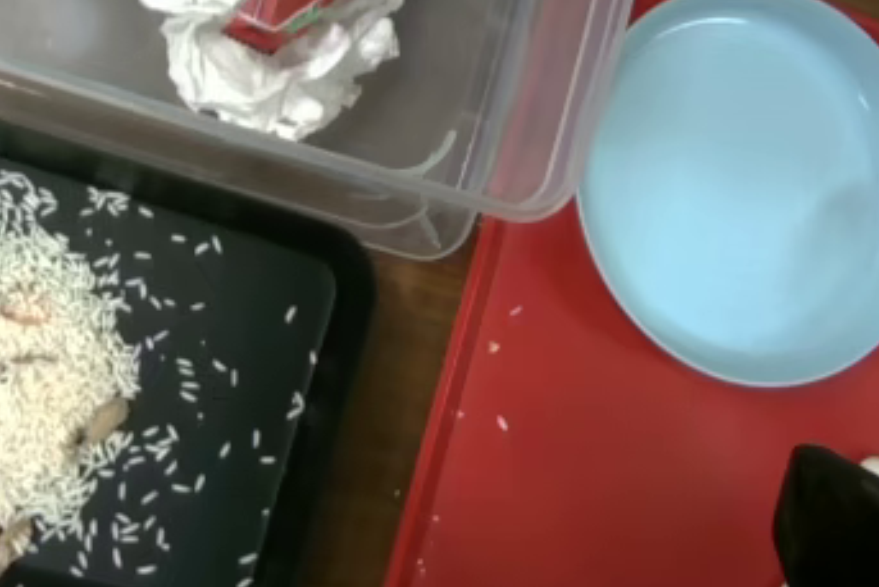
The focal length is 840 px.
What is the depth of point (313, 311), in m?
0.35
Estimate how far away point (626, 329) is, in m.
0.38
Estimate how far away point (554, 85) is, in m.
0.31
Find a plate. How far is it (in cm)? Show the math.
Position in the image: (757, 193)
Edge pixels: (707, 372), (824, 2)
Span in the image = √((824 − 707)² + (372 − 2)²) = 388 px
Real span ≈ 18.5 cm
Depth = focal length × real span ÷ span in the image = 840 × 18.5 ÷ 388 = 40.1 cm
